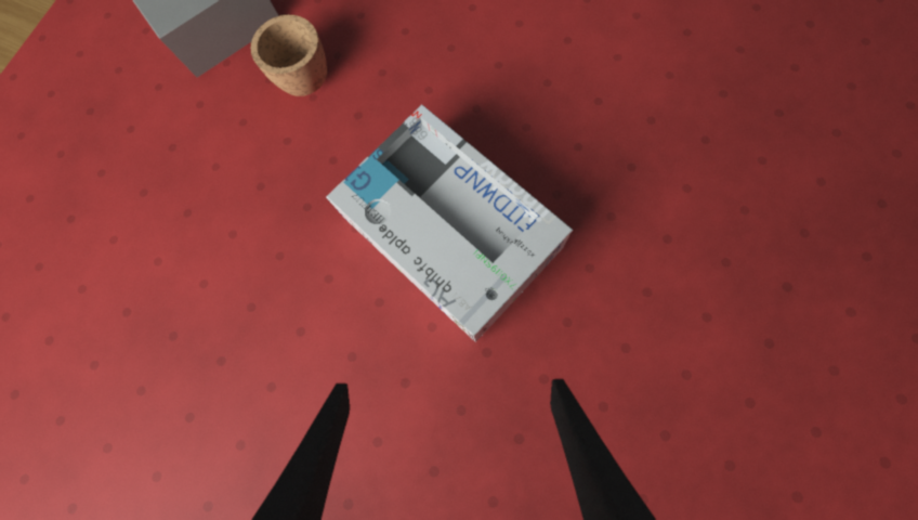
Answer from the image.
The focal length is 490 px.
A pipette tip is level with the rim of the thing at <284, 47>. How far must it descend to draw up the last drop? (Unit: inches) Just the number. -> 1.4
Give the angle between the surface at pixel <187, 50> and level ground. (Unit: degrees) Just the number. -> 90
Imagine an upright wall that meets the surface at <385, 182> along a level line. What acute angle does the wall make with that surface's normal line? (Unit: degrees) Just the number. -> 0
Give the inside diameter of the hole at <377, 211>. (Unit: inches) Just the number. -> 0.7
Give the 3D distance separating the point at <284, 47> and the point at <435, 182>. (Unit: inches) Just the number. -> 7.2
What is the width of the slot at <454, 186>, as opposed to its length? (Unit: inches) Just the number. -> 1.7
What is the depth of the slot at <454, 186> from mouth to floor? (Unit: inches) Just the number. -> 0.4
